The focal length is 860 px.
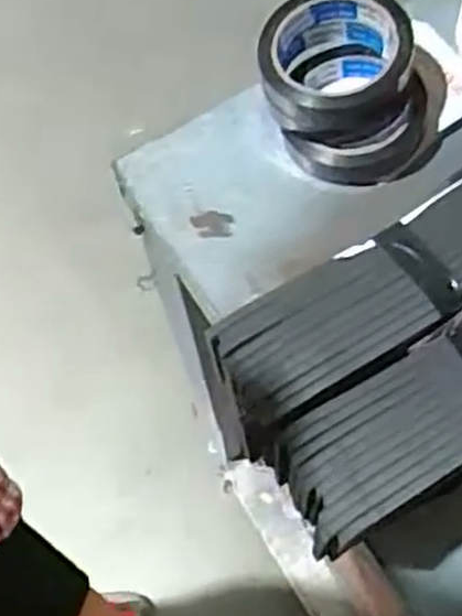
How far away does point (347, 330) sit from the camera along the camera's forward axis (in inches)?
16.98

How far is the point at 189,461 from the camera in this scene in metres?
1.36

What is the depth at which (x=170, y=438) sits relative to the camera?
54.10 inches

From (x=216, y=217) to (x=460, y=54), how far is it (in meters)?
0.20

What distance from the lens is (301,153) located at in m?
0.59

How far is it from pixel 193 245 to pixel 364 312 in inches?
7.21

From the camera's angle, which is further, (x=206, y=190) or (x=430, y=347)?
(x=206, y=190)

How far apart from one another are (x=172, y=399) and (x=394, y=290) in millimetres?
971

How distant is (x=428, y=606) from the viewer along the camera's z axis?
482mm

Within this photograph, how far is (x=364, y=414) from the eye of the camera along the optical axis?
417mm

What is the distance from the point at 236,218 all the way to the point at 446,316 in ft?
0.66

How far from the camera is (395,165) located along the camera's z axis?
0.58m

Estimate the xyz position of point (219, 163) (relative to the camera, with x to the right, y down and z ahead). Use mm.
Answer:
(-8, -100, 610)

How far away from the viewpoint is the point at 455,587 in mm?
481

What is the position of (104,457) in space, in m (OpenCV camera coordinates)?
(-0.206, 0.245, 1.397)

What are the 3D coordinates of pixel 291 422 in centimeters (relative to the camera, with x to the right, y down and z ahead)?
(3.0, 5.6, 41.6)

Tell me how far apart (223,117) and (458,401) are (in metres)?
0.30

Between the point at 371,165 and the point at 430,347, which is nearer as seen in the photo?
the point at 430,347

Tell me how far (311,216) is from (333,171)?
0.113 feet

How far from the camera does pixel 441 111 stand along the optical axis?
603 millimetres
